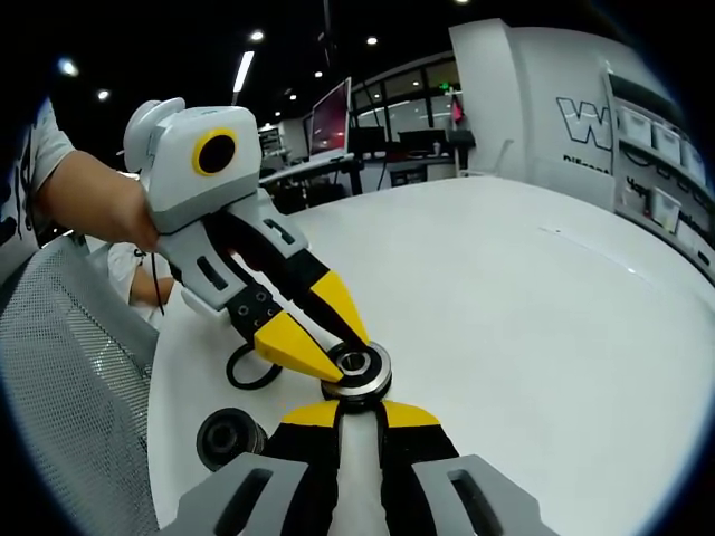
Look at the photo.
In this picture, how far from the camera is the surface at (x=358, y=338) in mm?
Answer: 132 millimetres
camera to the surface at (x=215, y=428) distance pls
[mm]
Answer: 94 millimetres
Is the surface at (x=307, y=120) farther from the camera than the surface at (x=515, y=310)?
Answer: yes
